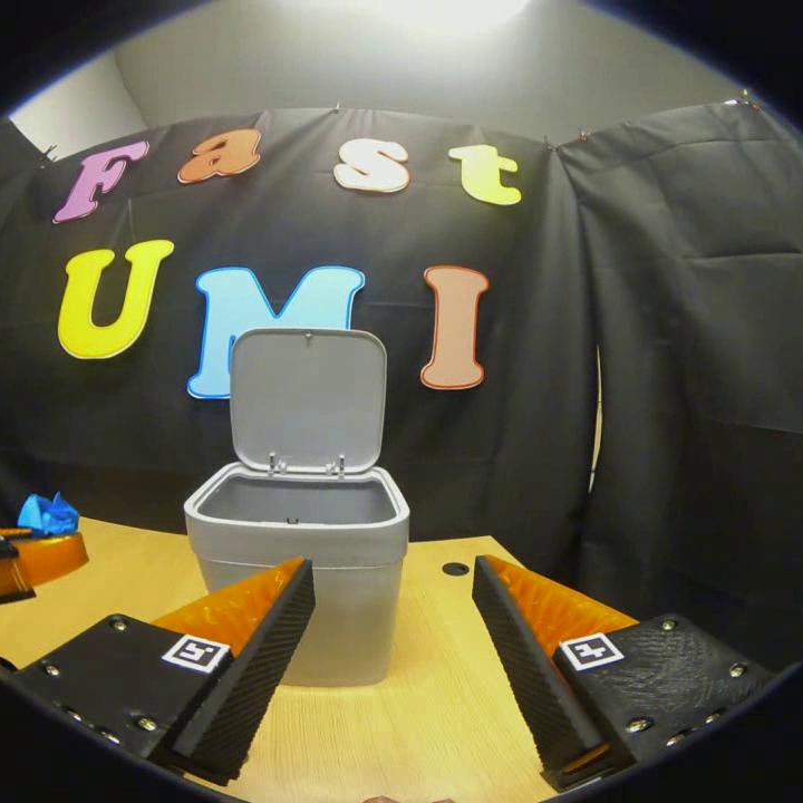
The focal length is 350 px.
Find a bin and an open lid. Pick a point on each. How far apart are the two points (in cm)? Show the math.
Bin: at (340, 607), depth ≈ 27.6 cm
Open lid: at (306, 397), depth ≈ 42.6 cm
Difference across the image ≈ 23.0 cm
Depth difference = 42.6 - 27.6 = 15.0 cm
Total distance = √(difference across the image² + depth difference²) = √(23.0² + 15.0²) = 27.5 cm
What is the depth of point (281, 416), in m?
0.426
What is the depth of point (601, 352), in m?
0.712
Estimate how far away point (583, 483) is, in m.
0.781
